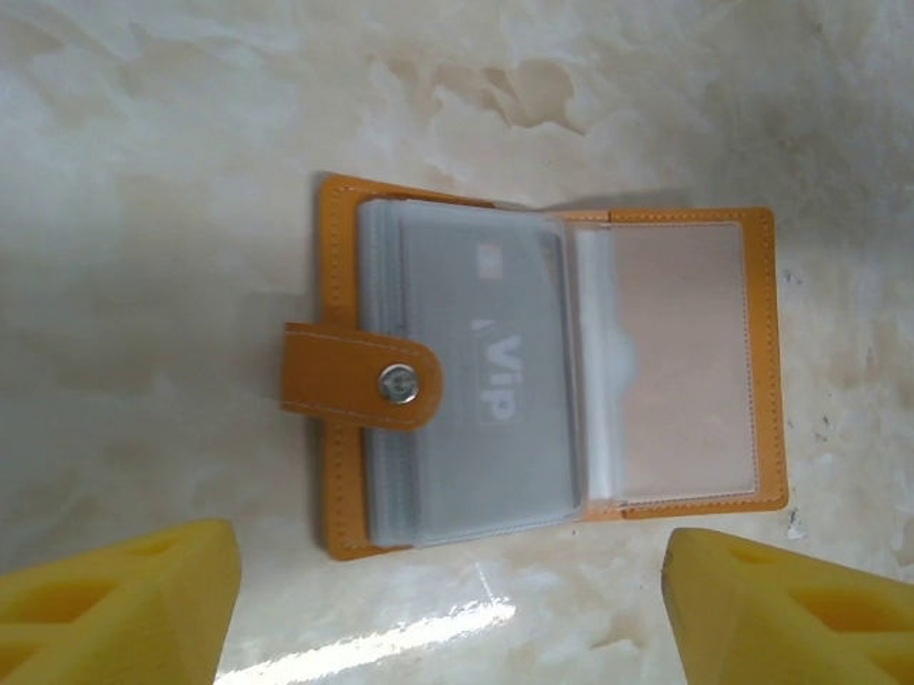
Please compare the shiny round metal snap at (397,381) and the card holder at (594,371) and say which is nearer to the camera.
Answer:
Of the shiny round metal snap at (397,381) and the card holder at (594,371), nearest the camera position is the shiny round metal snap.
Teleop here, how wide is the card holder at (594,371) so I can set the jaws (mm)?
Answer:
The card holder at (594,371) has a width of 94 millimeters.
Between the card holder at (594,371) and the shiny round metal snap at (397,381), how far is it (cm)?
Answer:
The direct distance between the shiny round metal snap at (397,381) and the card holder at (594,371) works out to 7.6 centimeters.
